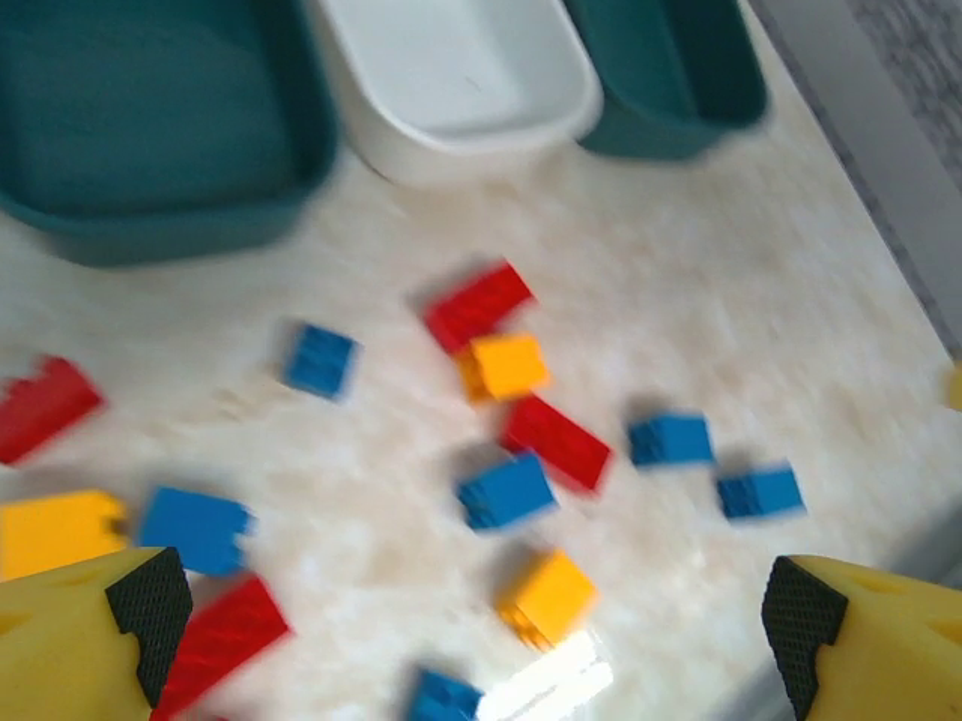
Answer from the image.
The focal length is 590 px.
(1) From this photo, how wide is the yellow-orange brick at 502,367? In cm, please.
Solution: 5
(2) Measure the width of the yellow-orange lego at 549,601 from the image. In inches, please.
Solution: 2
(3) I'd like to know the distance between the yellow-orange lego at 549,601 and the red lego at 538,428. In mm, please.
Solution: 94
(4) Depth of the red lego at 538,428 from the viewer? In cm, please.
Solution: 34
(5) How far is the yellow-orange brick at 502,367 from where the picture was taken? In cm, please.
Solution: 34
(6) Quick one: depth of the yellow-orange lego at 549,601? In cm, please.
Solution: 31
